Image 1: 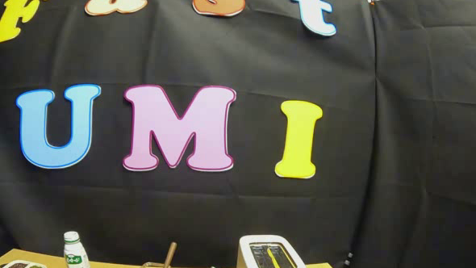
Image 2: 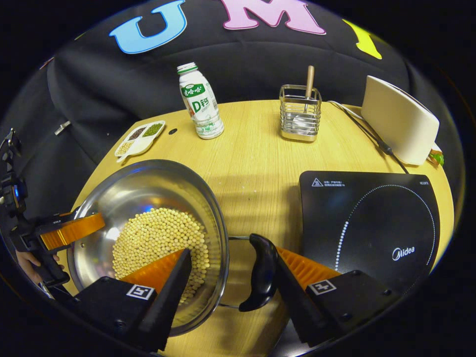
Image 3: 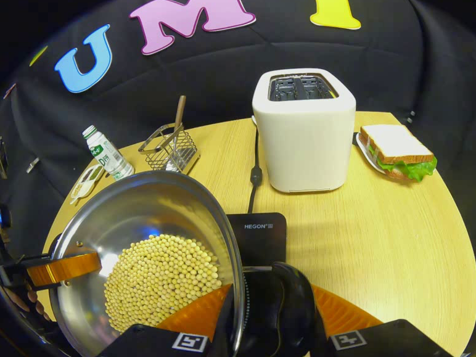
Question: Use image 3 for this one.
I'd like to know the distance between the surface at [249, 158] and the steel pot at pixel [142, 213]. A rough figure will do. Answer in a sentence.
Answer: The surface at [249, 158] and the steel pot at pixel [142, 213] are 25 cm apart.

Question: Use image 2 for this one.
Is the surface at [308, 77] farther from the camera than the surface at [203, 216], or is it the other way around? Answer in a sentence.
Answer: Between the surface at [308, 77] and the surface at [203, 216], the greater distance from the camera belongs to the surface at [308, 77].

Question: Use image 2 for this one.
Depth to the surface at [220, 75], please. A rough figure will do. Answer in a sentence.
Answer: The camera is separated from the surface at [220, 75] by 48 cm.

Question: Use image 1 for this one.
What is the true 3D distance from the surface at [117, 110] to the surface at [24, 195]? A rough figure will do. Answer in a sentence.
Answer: Taking depth into account, the surface at [117, 110] and the surface at [24, 195] are 51 cm apart.

